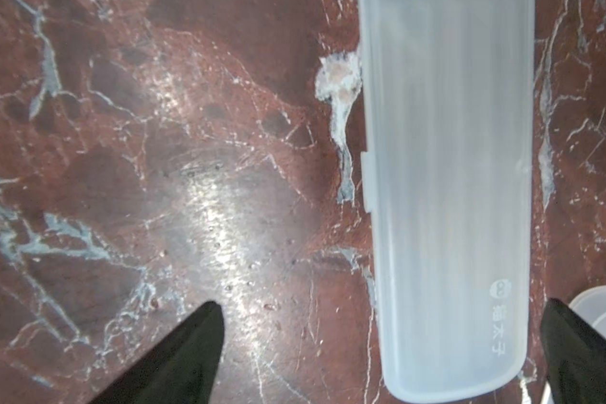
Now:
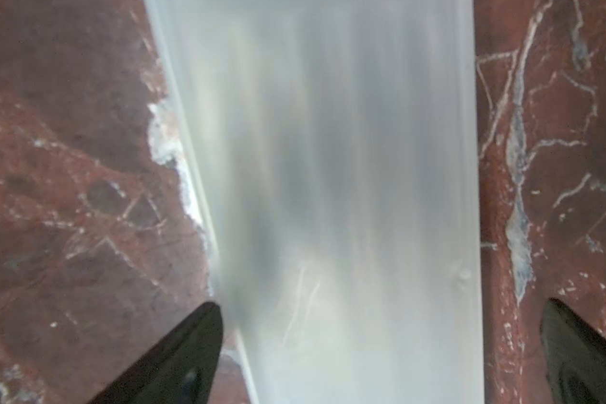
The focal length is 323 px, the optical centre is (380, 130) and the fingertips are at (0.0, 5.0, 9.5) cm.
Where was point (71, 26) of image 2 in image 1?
[278, 2]
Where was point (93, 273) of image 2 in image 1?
[254, 183]
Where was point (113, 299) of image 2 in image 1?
[265, 204]
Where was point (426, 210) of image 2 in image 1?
[499, 136]
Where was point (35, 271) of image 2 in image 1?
[209, 180]
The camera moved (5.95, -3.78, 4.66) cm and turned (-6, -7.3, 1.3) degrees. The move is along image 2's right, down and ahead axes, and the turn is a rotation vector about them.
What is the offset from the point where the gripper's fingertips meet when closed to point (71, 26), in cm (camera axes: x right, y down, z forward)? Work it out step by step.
Match in image 1: (278, 2)
Lens distortion: small
Corrected for the turn = (278, 2) rotated by (6, 7.3, -1.3) degrees = (315, -32)
Parallax in x = 315 - 71 = 244 px
Pixels from centre = 315 - 380 = -65 px
Depth = (focal length · move right - pixels from centre · move ahead) / parallax = (323 · 5.95 - (-65) · 4.66) / 244 = (1921.85 - (-302.9)) / 244 = 2224.75 / 244 = 9.1 cm
Right of the camera ≈ -8.8 cm
Down from the camera ≈ -2.8 cm
From the fingertips = (right, down, depth) - fingertips = (-8.8, -2.8, 9.1) - (0.0, 5.0, 9.5) = (-8.8, -7.8, -0.4) cm
Between the fingers? no
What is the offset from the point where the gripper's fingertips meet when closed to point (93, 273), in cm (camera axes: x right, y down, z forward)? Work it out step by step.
Match in image 1: (254, 183)
Lens distortion: small
Corrected for the turn = (254, 183) rotated by (6, 7.3, -1.3) degrees = (301, 150)
Parallax in x = 301 - 93 = 208 px
Pixels from centre = 301 - 380 = -79 px
Depth = (focal length · move right - pixels from centre · move ahead) / parallax = (323 · 5.95 - (-79) · 4.66) / 208 = (1921.85 - (-368.14)) / 208 = 2289.99 / 208 = 11.0 cm
Right of the camera ≈ -9.8 cm
Down from the camera ≈ 4.6 cm
From the fingertips = (right, down, depth) - fingertips = (-9.8, 4.6, 11.0) - (0.0, 5.0, 9.5) = (-9.8, -0.4, 1.5) cm
Between the fingers? no
